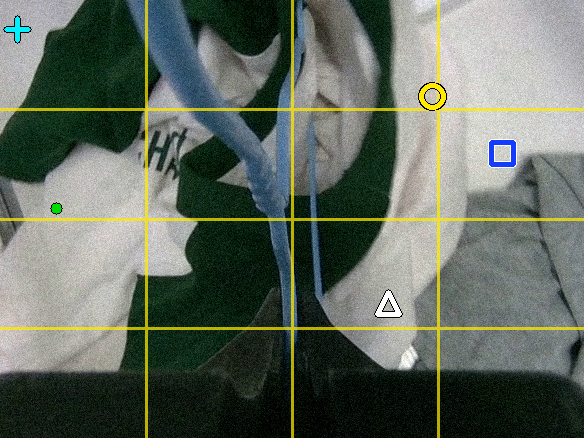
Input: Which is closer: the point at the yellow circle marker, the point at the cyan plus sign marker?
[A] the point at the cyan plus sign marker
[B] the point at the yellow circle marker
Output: B
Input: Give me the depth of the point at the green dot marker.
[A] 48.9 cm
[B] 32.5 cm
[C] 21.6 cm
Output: B
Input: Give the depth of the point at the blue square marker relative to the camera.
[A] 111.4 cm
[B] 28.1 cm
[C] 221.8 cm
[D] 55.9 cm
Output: B
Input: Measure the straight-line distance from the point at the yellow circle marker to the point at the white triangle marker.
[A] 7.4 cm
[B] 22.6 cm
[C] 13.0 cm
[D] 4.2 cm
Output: C
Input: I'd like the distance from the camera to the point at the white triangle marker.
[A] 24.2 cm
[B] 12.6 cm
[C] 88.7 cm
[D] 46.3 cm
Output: A
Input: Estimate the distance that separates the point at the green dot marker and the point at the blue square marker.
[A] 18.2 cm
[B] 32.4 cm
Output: B
